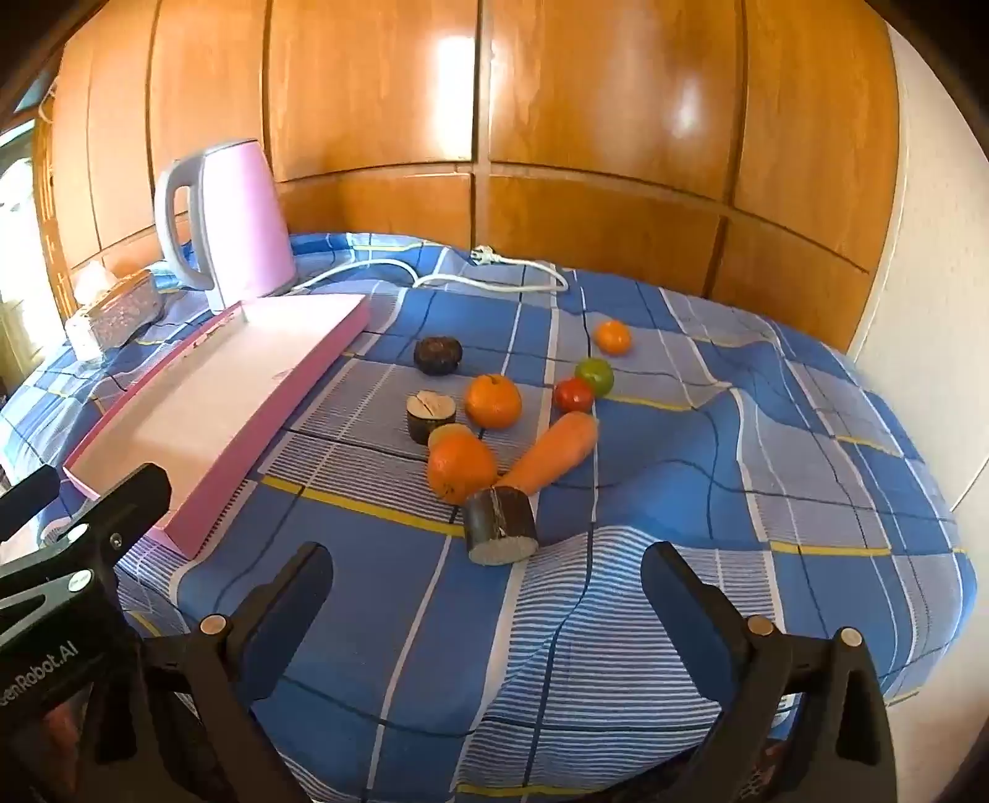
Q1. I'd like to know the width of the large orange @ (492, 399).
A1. 38 millimeters.

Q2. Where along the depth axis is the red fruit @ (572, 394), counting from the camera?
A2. 273 millimeters.

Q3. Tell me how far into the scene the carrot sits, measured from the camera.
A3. 227 millimeters.

